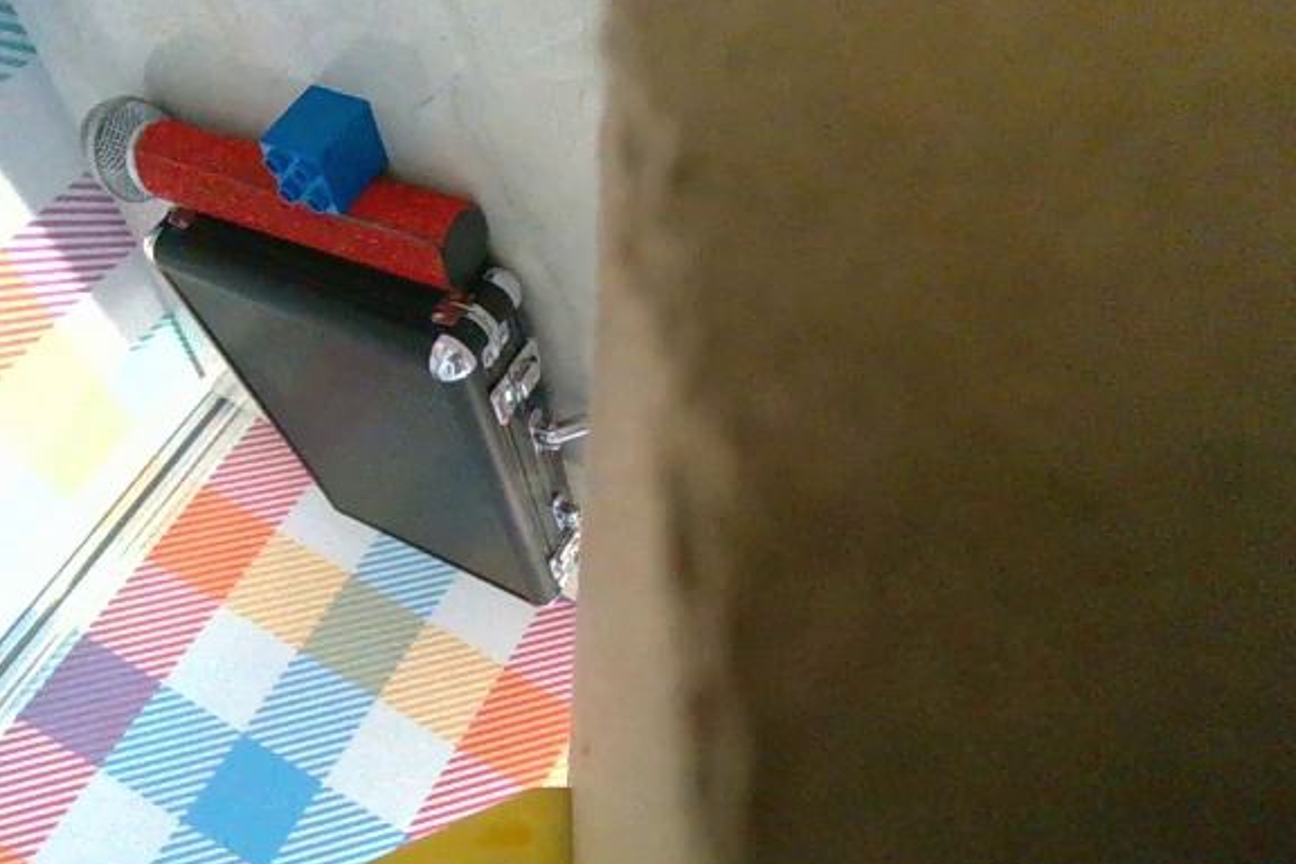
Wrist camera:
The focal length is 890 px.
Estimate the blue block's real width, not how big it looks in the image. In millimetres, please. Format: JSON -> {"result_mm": 53}
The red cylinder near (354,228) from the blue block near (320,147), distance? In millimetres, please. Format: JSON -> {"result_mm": 39}
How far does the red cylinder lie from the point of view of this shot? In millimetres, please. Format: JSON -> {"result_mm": 392}
